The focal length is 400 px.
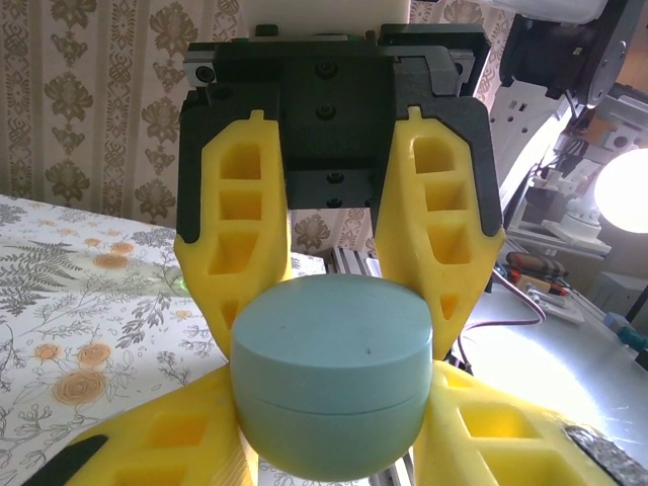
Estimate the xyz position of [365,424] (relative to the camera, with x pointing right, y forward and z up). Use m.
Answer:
(0.006, 0.064, -0.030)

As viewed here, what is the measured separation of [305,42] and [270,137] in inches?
1.48

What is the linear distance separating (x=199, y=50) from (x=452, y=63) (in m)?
0.076

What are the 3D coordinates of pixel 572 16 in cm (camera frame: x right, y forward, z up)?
(20.0, 31.9, 18.5)

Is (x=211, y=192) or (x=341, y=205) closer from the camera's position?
(x=211, y=192)

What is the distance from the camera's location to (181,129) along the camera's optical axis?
0.107 m

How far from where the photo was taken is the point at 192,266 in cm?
9.4

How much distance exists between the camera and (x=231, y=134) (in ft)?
0.342

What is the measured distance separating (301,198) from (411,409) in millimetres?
105

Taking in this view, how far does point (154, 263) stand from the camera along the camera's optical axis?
53.9cm

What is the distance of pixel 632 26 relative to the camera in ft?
1.109

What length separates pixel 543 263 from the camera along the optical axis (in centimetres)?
92.2

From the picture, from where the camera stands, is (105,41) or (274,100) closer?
(274,100)

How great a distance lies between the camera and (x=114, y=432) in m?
0.063

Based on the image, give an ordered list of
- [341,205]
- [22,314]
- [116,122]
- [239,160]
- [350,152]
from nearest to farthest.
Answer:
[239,160] → [350,152] → [341,205] → [22,314] → [116,122]

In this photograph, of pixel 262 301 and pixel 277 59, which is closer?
pixel 262 301

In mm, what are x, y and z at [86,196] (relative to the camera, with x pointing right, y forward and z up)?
(-411, 668, 80)

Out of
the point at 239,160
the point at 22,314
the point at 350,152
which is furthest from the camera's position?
the point at 22,314

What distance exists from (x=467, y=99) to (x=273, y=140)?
55mm

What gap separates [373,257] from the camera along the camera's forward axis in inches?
30.05

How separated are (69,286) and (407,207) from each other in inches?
18.75

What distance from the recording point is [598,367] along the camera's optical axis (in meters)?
0.634

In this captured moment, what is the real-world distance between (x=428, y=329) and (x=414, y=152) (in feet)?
0.173
